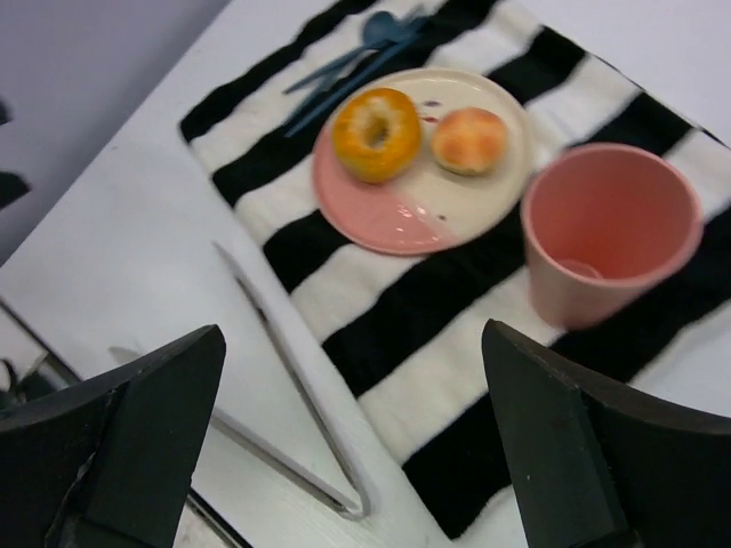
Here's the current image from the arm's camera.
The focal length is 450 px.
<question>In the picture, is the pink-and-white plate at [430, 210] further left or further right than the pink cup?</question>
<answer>Left.</answer>
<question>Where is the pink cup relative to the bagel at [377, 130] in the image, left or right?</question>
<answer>Right.</answer>
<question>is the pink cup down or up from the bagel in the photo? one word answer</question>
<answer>Down.</answer>
